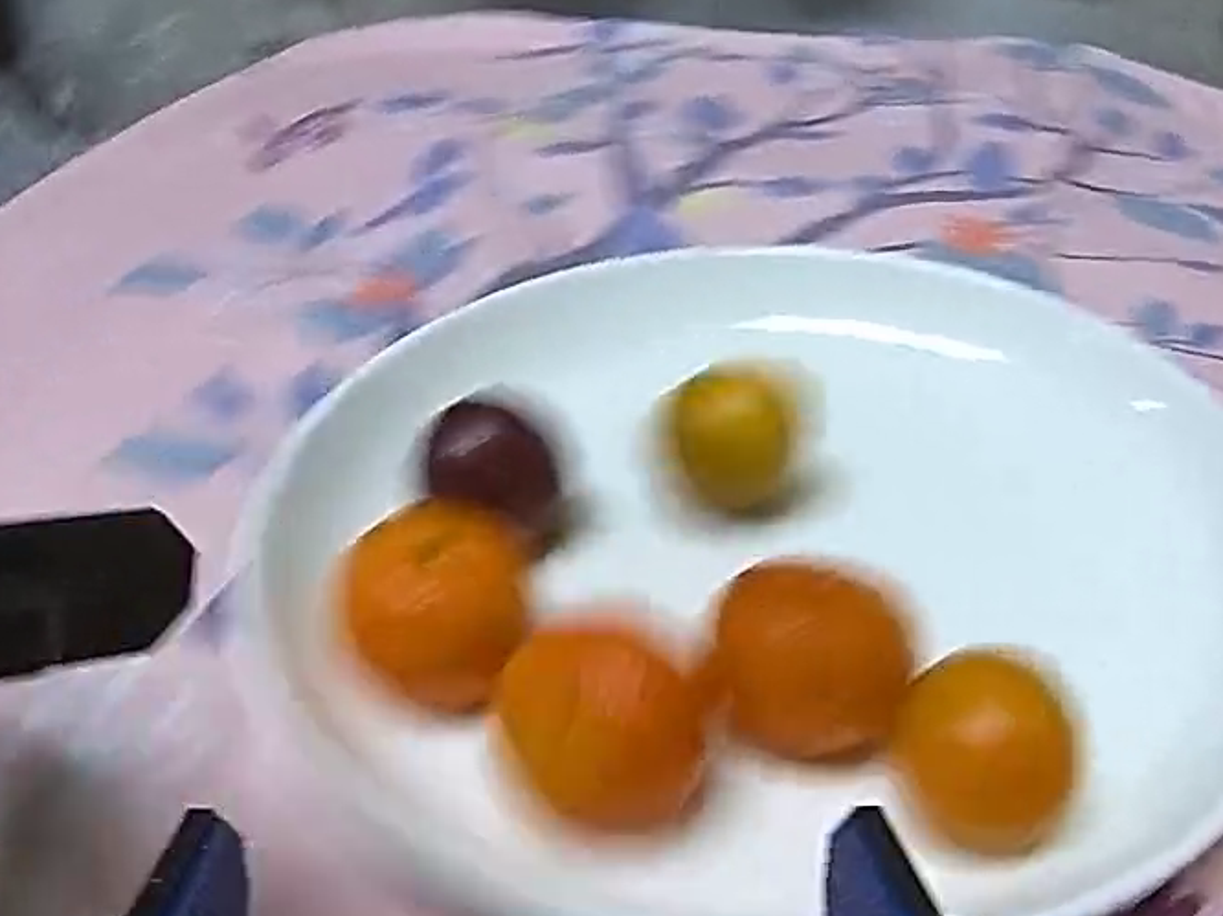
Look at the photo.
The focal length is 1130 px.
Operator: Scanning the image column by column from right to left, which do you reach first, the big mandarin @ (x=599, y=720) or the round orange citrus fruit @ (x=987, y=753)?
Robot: the round orange citrus fruit
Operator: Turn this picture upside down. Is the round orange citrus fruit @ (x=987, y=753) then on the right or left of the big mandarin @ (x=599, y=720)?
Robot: left
